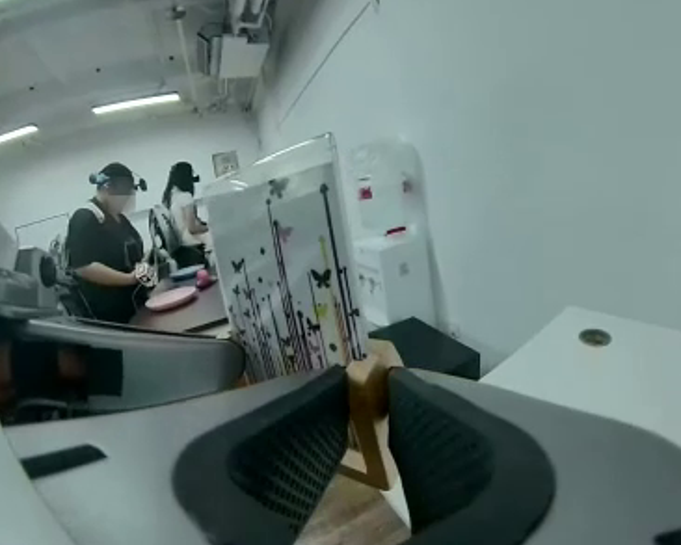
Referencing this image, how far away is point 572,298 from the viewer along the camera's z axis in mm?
741

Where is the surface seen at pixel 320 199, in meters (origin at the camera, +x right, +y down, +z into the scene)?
(-0.007, -0.025, 0.095)

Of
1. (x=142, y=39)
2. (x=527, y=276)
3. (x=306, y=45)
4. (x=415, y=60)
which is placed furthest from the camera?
(x=142, y=39)

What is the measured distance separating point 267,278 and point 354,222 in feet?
6.552

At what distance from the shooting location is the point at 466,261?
114.5cm

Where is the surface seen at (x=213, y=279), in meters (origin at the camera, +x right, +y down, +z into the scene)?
(-0.736, 0.055, 1.578)

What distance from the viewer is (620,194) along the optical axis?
512 mm

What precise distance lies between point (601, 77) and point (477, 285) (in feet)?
2.913

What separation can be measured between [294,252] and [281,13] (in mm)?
3515

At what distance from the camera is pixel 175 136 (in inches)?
162.49

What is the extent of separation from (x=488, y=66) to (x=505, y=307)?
2.993ft

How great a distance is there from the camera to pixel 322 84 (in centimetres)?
187.9

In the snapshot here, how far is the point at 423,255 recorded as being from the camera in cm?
133.7

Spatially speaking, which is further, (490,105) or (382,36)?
(382,36)

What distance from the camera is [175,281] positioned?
1.555m

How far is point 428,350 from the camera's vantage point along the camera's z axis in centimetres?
104.4

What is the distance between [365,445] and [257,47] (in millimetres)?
3411

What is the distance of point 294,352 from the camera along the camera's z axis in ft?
0.399

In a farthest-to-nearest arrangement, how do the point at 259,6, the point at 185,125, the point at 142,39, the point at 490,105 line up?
1. the point at 185,125
2. the point at 142,39
3. the point at 259,6
4. the point at 490,105

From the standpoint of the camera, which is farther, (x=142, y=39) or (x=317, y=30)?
(x=142, y=39)

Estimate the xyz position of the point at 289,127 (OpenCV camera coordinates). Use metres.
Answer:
(-0.601, -1.610, 2.872)

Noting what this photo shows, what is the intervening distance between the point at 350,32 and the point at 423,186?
1.108 metres

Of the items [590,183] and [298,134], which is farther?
[298,134]
